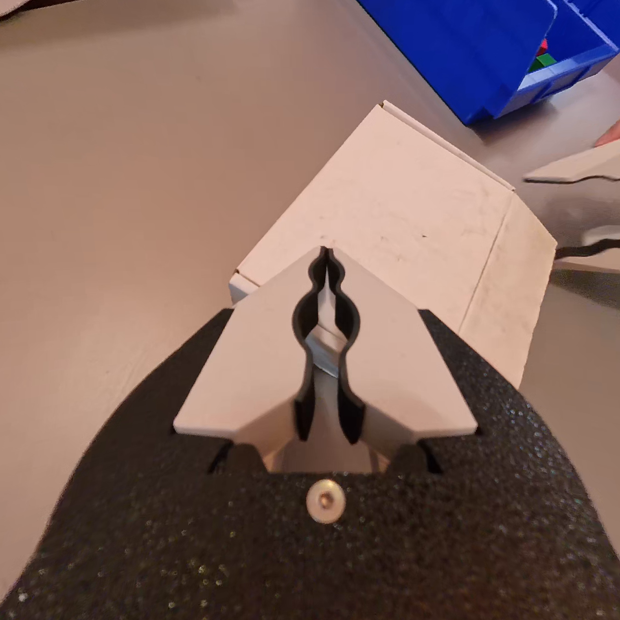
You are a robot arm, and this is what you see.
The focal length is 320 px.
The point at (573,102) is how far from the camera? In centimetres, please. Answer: About 33.5 cm.
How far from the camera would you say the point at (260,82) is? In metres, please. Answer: About 0.244 m.
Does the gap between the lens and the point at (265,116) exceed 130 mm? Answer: Yes.
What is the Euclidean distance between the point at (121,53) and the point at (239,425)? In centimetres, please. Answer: About 29.0 cm.
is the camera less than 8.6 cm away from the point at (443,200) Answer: No.
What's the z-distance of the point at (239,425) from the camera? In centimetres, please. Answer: About 6.8 cm.
